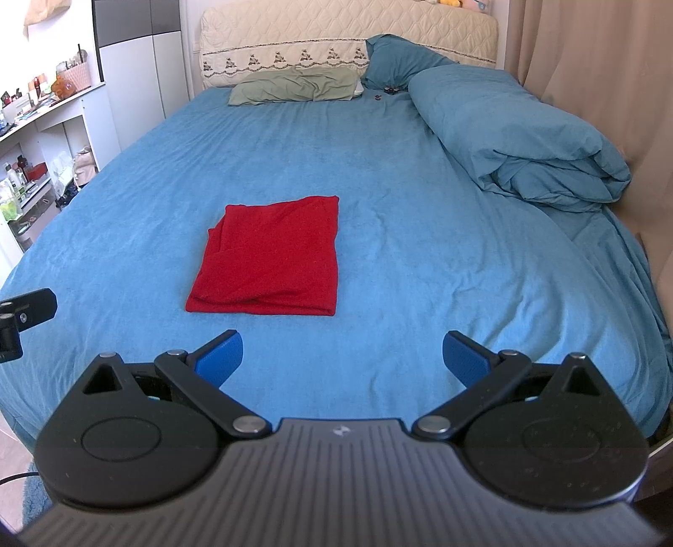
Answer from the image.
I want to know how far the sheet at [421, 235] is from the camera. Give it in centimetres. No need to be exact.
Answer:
About 59 centimetres.
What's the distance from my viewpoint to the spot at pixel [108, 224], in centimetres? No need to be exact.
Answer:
About 59 centimetres.
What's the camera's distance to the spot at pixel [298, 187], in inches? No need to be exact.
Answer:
About 28 inches.
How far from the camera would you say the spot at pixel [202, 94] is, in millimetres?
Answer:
About 1548 millimetres.
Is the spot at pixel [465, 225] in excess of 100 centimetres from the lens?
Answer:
No.
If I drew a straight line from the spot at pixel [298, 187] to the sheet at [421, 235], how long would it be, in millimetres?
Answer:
About 317 millimetres.
